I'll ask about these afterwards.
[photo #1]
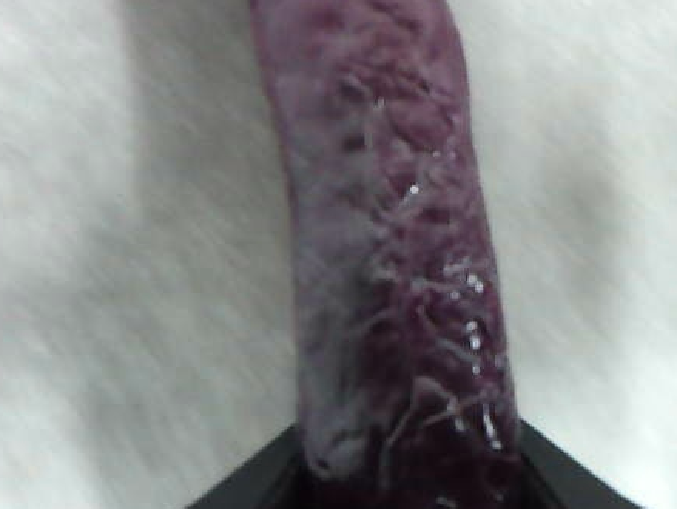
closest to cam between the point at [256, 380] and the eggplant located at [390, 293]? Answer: the eggplant located at [390, 293]
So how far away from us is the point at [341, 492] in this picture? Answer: 96 millimetres
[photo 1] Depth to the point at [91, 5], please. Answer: 150 millimetres
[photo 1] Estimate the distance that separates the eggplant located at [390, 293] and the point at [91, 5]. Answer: 95 millimetres
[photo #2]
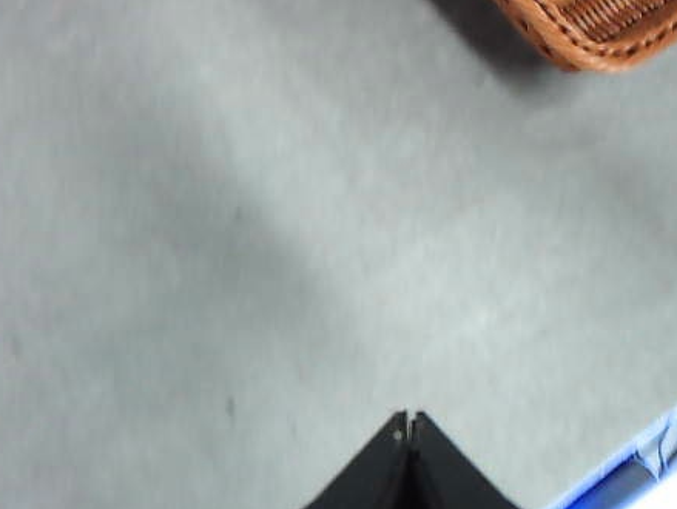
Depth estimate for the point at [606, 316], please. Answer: 426 millimetres
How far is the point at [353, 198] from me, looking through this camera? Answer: 455 millimetres
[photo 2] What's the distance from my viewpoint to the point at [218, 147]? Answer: 467 millimetres
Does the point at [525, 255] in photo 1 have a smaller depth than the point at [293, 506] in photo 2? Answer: yes
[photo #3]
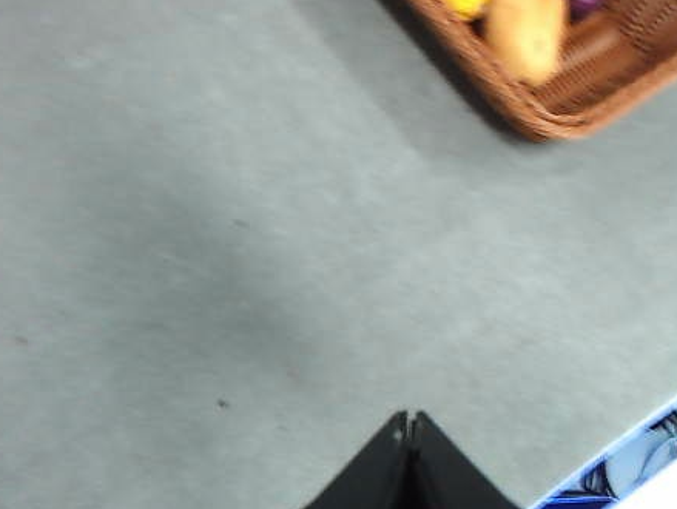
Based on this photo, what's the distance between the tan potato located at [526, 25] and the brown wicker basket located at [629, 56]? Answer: 108 millimetres
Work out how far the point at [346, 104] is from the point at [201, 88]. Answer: 102 millimetres
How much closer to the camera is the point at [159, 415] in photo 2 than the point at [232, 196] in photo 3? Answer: 78 millimetres
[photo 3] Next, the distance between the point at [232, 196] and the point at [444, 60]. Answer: 195 millimetres
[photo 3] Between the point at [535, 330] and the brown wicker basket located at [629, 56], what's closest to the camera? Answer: the point at [535, 330]
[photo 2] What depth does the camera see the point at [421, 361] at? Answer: 415 millimetres
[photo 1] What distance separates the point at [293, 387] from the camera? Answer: 149 millimetres
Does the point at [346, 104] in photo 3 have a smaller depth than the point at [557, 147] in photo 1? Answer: no
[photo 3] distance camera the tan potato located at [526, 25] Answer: 480 millimetres
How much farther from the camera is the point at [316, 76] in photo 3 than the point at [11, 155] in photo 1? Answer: 376 millimetres
